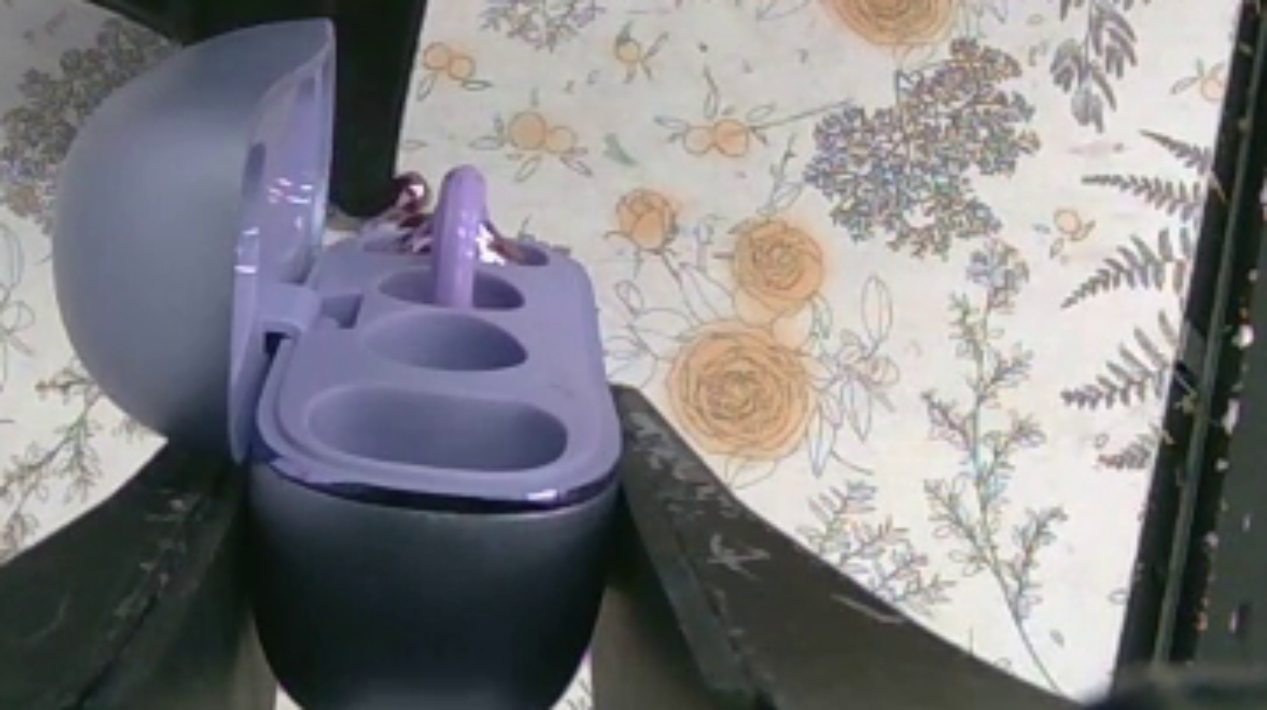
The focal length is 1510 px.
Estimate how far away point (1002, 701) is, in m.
0.07
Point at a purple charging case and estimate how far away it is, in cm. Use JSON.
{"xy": [400, 407], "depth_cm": 11.2}
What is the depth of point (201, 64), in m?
0.13
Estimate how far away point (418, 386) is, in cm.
11.2
